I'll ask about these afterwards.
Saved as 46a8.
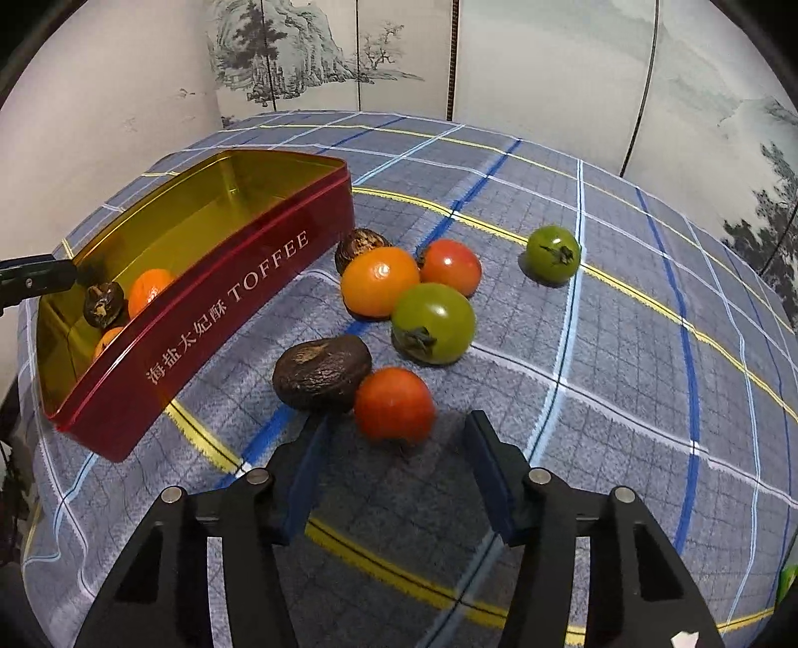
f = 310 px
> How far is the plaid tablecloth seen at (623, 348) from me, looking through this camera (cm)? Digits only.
14.9
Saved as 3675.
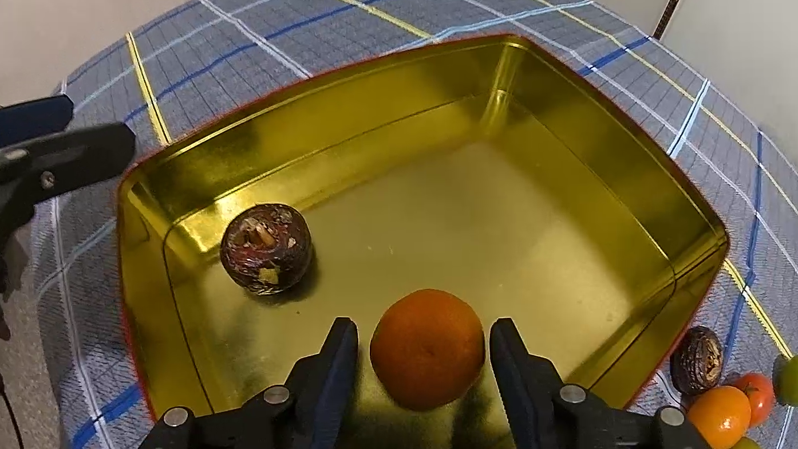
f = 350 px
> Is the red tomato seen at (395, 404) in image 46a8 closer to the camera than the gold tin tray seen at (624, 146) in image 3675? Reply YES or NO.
YES
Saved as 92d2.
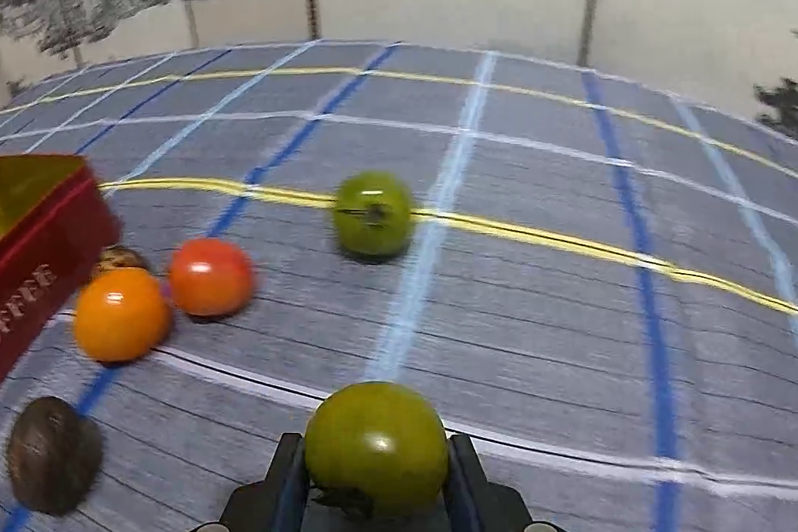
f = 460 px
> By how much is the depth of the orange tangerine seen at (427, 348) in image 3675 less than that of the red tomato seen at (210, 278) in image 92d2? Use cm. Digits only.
6.1
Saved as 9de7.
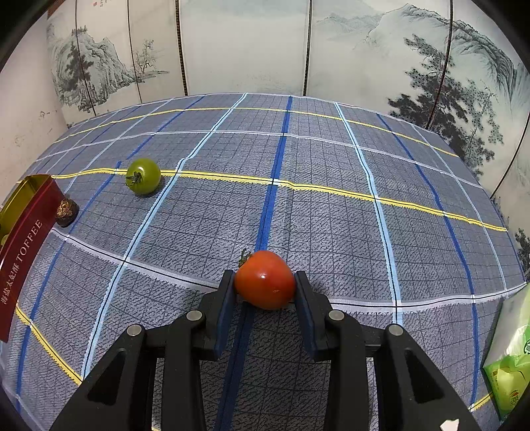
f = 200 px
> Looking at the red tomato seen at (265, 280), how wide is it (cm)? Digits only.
3.3
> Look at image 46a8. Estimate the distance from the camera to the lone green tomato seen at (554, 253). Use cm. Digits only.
16.0
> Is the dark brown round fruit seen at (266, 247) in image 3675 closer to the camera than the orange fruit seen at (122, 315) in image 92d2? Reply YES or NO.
YES
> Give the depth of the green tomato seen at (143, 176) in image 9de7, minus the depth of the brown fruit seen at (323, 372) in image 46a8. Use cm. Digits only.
5.3
